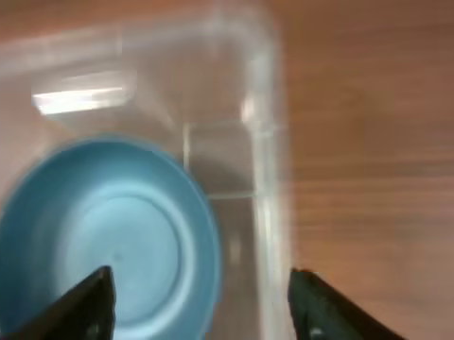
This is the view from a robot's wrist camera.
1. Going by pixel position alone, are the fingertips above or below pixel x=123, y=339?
Above.
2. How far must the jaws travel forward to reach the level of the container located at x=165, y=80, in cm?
27.1 centimetres.
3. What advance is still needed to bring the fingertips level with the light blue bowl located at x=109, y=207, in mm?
190 millimetres.
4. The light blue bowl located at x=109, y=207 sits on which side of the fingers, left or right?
Left.
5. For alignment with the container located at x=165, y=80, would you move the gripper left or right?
Left.
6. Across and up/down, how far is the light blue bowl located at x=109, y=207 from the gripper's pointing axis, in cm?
10.2 centimetres left, 9.1 centimetres down.
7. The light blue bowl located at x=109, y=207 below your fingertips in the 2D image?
No.
